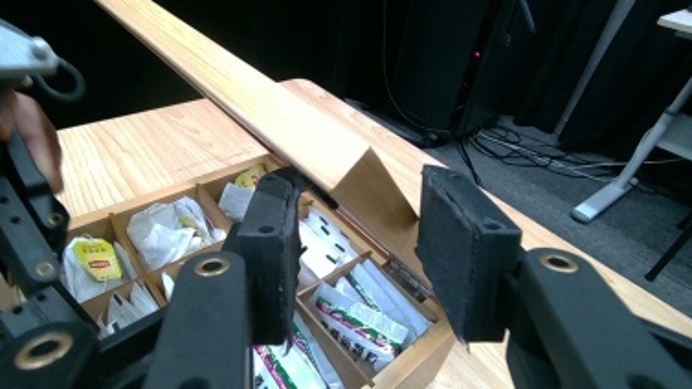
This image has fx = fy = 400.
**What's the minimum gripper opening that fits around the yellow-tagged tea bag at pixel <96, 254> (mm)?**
The real width of the yellow-tagged tea bag at pixel <96, 254> is roughly 22 millimeters.

